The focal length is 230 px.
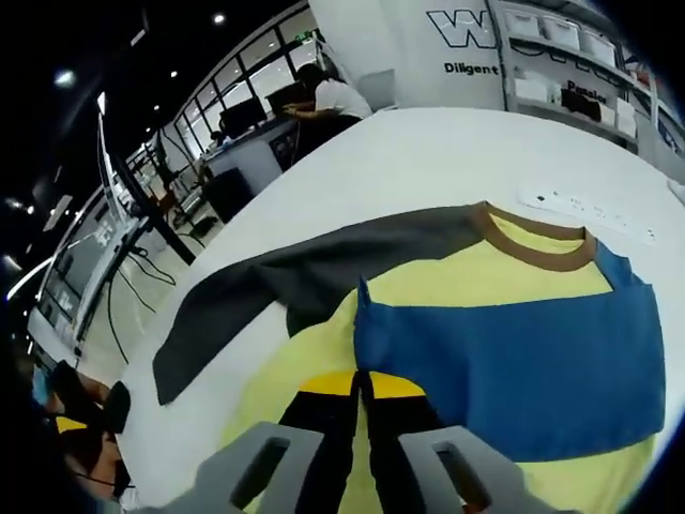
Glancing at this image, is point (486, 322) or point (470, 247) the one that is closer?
point (486, 322)

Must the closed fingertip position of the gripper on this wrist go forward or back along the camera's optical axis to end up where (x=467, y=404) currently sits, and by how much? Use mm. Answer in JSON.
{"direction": "back", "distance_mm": 28}

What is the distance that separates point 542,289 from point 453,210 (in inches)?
4.57

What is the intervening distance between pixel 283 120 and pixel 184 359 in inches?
81.62

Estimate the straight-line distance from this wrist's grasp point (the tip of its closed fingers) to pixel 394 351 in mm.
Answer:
14

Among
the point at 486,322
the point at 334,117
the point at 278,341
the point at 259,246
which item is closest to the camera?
the point at 486,322

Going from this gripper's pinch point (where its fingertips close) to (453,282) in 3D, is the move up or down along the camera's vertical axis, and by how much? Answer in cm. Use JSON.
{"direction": "up", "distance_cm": 4.4}

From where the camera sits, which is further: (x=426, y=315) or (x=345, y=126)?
(x=345, y=126)

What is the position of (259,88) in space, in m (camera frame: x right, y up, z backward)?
(-1.520, 2.871, -2.513)

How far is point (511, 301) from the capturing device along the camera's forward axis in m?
0.138

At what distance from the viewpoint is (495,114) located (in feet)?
1.553

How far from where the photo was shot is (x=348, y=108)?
1.449 meters

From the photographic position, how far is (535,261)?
150 mm

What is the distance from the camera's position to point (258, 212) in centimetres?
36.0

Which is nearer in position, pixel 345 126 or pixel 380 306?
pixel 380 306

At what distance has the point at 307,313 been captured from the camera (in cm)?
18.4

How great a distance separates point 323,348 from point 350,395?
0.076m

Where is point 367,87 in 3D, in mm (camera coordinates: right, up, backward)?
(107, 1511, -1442)

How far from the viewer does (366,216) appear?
10.23 inches

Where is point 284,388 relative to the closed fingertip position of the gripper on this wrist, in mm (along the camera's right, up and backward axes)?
(-63, -32, -15)

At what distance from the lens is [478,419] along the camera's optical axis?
3.63 inches

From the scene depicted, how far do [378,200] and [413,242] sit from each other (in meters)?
0.102

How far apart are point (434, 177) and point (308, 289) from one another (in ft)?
0.741

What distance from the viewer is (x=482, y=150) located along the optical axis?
0.312 meters

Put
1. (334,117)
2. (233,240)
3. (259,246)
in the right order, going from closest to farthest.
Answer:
(259,246)
(233,240)
(334,117)

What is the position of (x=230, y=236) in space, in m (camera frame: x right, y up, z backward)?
(-0.208, 0.054, -0.336)

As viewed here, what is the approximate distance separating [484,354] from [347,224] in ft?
0.651
